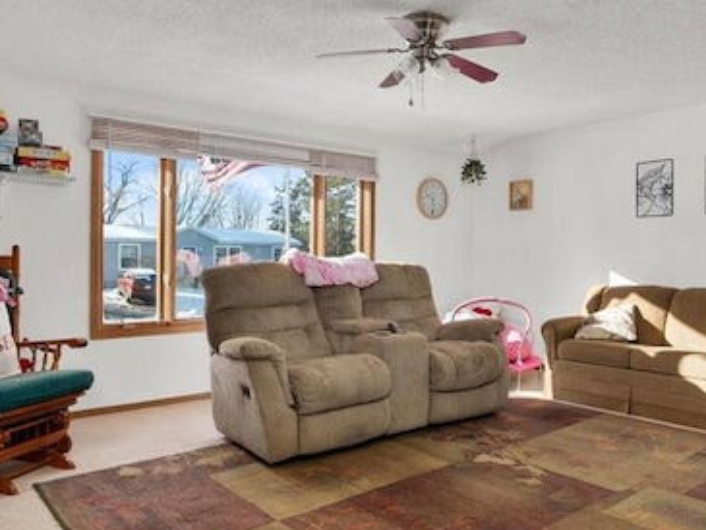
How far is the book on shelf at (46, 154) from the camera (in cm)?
395.5
